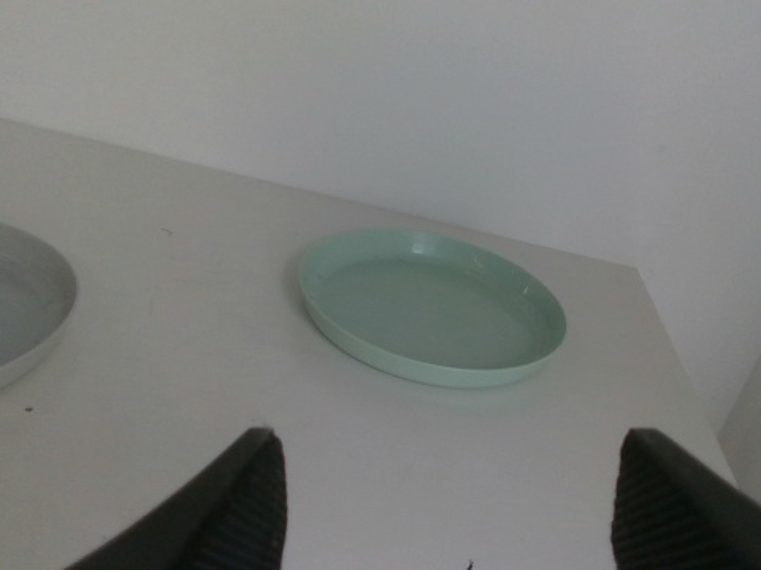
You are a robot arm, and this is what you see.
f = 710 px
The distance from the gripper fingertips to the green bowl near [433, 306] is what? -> 0.394 m
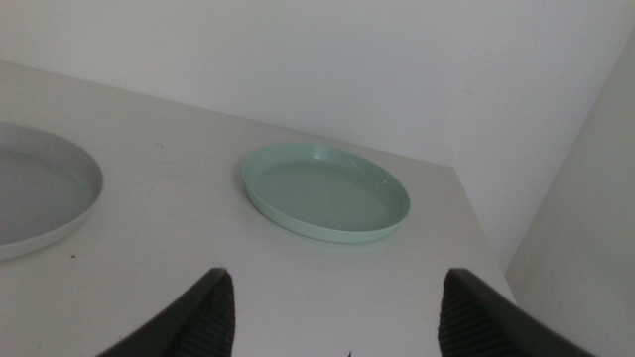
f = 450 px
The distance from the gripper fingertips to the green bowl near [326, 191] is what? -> 0.394 m
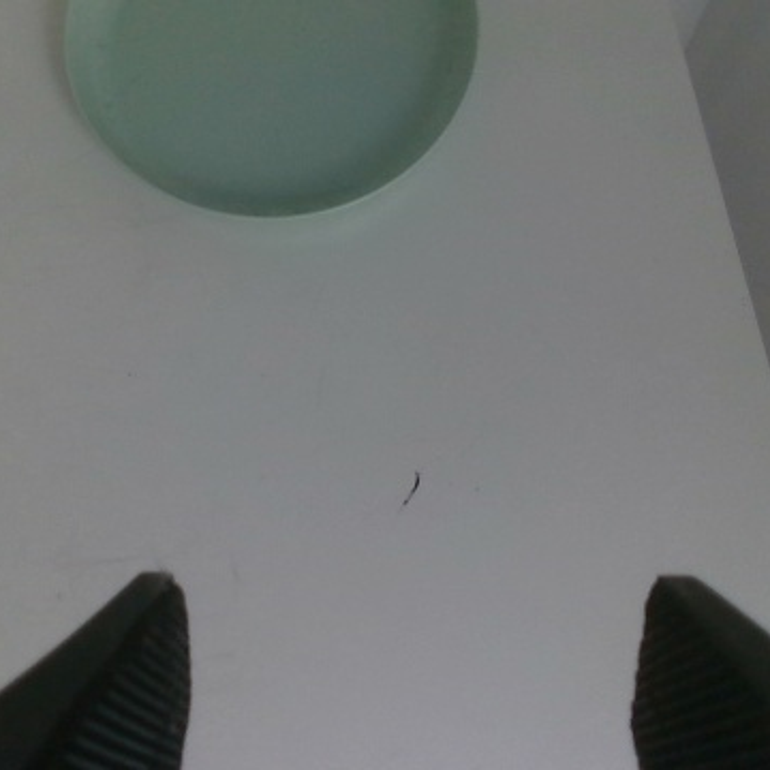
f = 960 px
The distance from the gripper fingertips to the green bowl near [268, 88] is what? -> 0.383 m
